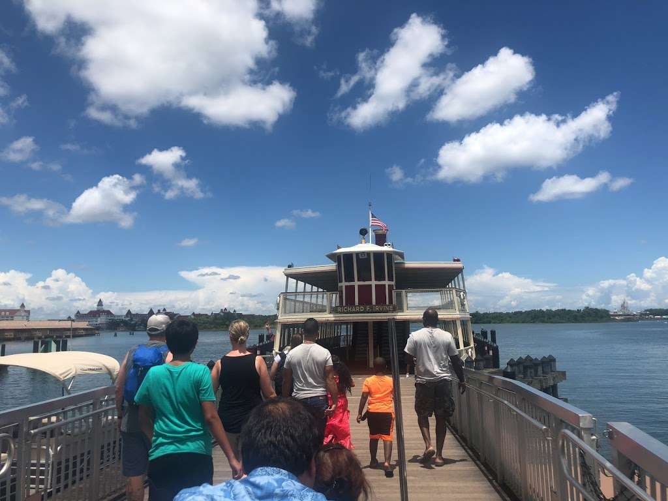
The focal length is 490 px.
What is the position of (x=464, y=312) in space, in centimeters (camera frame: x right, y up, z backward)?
(468, -224, -1750)

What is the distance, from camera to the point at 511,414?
15.7 ft

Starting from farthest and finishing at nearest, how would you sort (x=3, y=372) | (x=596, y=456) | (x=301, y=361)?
1. (x=3, y=372)
2. (x=301, y=361)
3. (x=596, y=456)

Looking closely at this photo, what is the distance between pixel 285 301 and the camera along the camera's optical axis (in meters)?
16.8

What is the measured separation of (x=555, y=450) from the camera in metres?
3.59

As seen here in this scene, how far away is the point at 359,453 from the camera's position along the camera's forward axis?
22.2 feet

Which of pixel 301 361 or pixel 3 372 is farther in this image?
pixel 3 372

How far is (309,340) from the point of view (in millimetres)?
4992

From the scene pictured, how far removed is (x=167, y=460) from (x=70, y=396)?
1931 mm

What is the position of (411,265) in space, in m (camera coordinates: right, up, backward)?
(2.92, -0.57, -18.22)

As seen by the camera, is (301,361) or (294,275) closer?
(301,361)

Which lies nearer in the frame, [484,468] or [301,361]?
[301,361]

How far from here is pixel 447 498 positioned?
480 centimetres

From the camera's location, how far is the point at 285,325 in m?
17.6

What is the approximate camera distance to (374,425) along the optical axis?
583 centimetres

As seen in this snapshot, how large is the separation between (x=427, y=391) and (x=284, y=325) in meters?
12.0

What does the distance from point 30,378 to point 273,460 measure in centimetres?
4486

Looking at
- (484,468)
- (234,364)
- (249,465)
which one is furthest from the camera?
(484,468)

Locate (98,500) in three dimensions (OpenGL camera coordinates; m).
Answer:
(-2.34, -2.48, -4.82)

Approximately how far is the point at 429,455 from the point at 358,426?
9.62 ft

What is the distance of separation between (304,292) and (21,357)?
345 inches

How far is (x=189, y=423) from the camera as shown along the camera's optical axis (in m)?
3.21

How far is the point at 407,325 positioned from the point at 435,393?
16.8 metres
